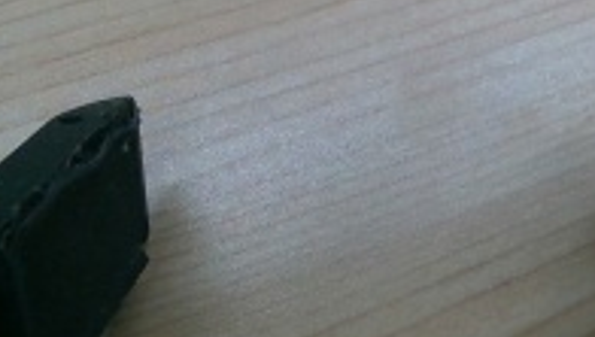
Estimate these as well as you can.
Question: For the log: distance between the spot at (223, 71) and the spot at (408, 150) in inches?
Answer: 1.4 inches

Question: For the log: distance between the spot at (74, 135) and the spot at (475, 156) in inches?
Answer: 2.5 inches

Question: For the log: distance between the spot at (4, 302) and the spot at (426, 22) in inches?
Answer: 3.3 inches

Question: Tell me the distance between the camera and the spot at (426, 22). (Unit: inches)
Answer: 4.7 inches

